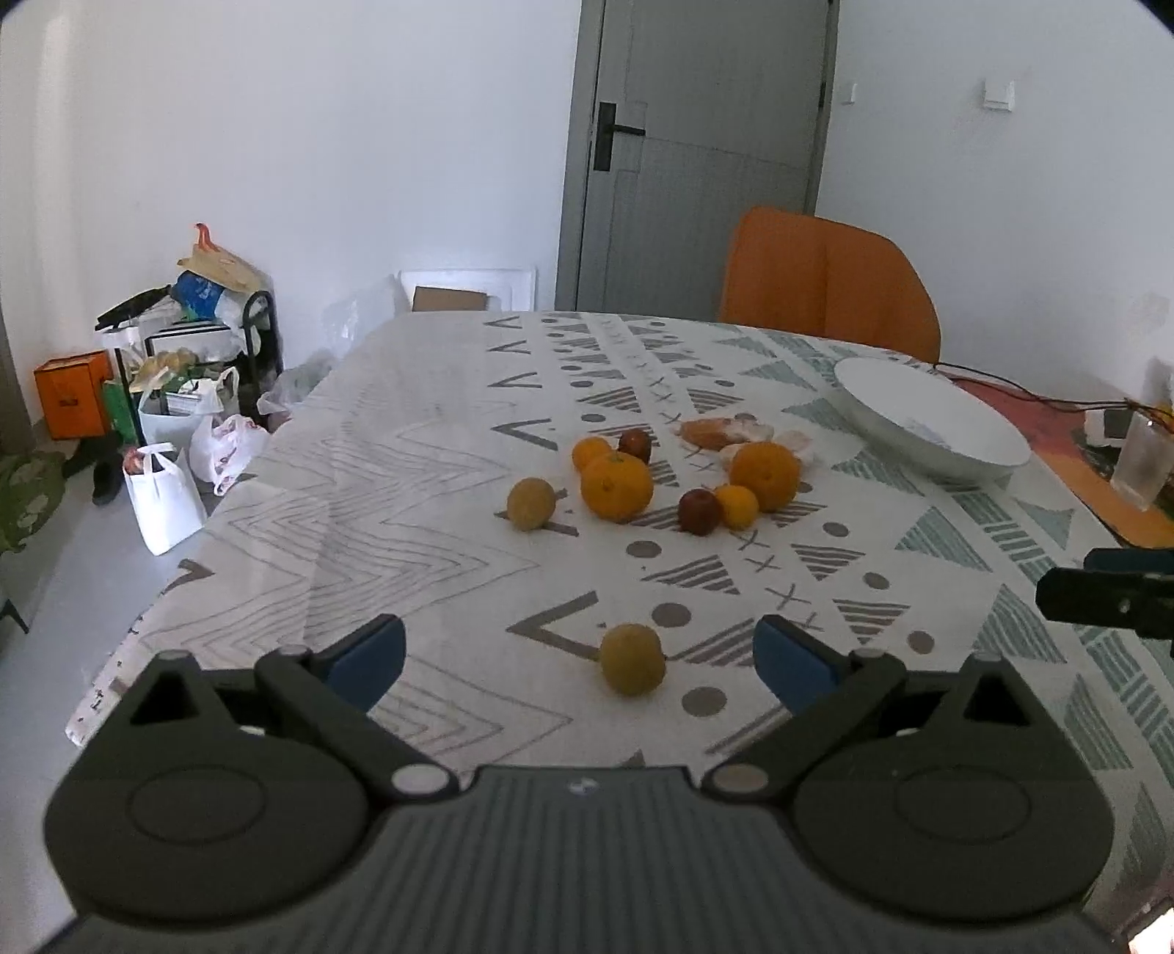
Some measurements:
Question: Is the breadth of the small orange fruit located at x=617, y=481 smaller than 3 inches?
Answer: Yes.

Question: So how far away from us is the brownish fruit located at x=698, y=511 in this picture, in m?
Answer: Around 0.297 meters.

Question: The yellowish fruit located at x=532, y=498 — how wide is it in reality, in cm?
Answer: Around 2.6 centimeters.

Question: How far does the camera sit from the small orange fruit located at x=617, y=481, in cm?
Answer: Around 29.3 centimeters.

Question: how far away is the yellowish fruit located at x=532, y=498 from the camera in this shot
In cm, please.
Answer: Around 28.6 centimeters.

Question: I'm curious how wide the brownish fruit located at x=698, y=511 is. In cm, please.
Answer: Around 2.6 centimeters.

